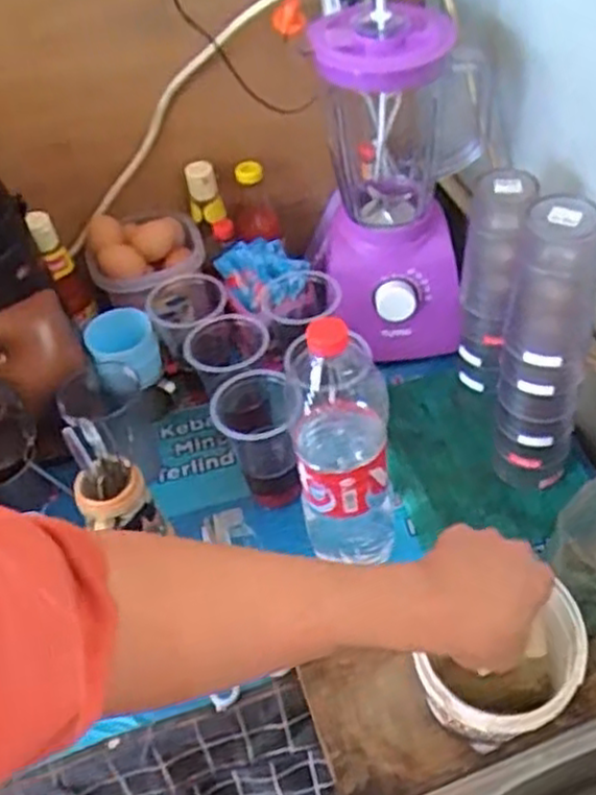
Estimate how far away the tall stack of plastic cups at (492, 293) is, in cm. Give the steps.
Edges: (512, 167), (462, 384)
Real span ≈ 24.3 cm
Apparent span = √((512 − 462)² + (384 − 167)²) = 223 px
Focal length ≈ 760 px
Depth = focal length × real span / apparent span = 760 × 24.3 / 223 = 82.8 cm
